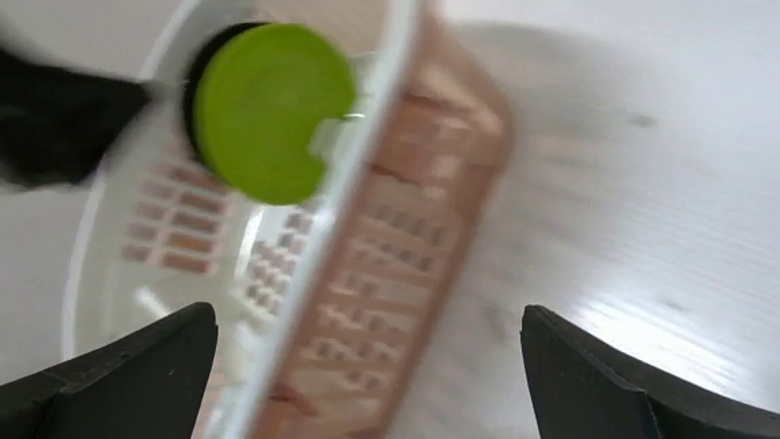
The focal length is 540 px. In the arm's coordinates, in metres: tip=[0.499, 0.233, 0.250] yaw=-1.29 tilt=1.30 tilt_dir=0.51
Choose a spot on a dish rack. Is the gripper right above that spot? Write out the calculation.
Dish rack: at (328, 288)
Where the gripper would land: (625, 382)
Error right in the picture ≈ -0.107 m
Error up in the picture ≈ 0.044 m
Picture right, in the arm's axes = (cos(yaw), sin(yaw)) = (cos(-1.29), sin(-1.29)) = (0.277, -0.961)
Picture up, in the arm's axes = (-sin(yaw), cos(yaw)) = (0.961, 0.277)
Move = error right × picture right + error up × picture up = -0.107 × (0.277, -0.961) + 0.044 × (0.961, 0.277) = (0.013, 0.115) m
New position = tip + move = (0.499, 0.233) + (0.013, 0.115) = (0.512, 0.348) m
Distance to move = √(0.013² + 0.115²) = 0.116 m
Lined up (within 0.02 m)? 0.116 ≥ 0.02, so no
